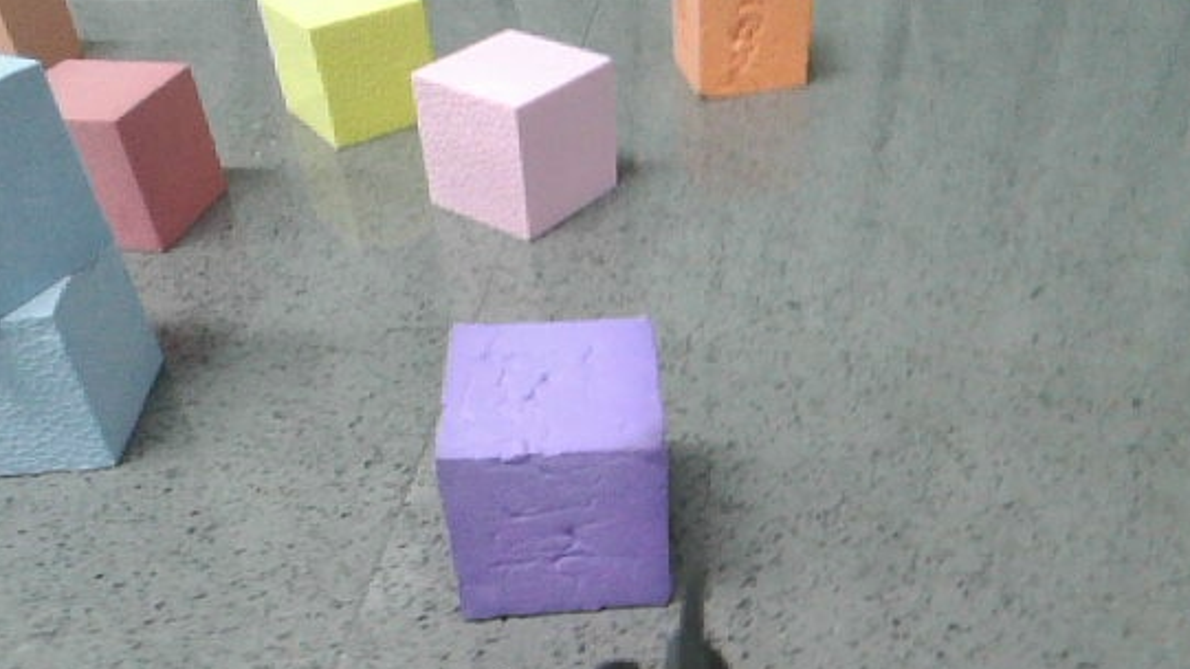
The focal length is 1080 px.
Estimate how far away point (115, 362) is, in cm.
36.6
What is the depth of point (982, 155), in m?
0.515
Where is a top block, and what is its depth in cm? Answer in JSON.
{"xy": [16, 183], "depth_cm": 31.9}
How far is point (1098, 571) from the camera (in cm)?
31.0
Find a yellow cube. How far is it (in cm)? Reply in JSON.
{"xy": [344, 51], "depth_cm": 52.0}
